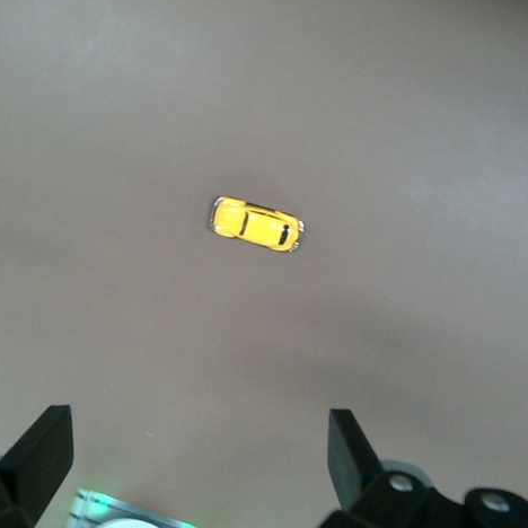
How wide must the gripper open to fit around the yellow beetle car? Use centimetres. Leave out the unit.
4.4
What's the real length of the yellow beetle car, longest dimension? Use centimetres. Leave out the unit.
11.1
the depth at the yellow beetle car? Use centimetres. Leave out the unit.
52.1
